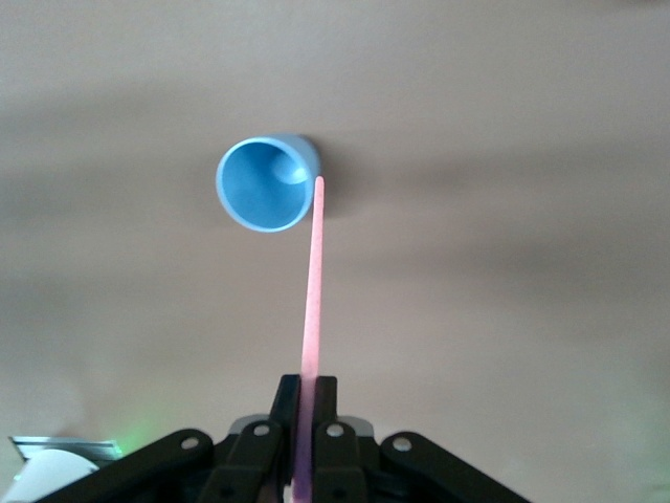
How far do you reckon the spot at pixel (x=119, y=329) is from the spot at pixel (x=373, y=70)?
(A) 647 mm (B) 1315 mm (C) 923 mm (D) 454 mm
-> (D)
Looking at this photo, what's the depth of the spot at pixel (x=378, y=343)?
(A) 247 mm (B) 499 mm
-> (B)
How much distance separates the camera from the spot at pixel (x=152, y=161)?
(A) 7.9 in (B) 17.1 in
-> (B)
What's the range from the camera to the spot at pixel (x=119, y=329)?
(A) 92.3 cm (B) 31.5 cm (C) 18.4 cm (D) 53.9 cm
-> (D)
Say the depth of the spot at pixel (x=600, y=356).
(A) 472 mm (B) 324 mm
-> (A)
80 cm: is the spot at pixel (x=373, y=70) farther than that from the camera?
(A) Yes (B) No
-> (B)
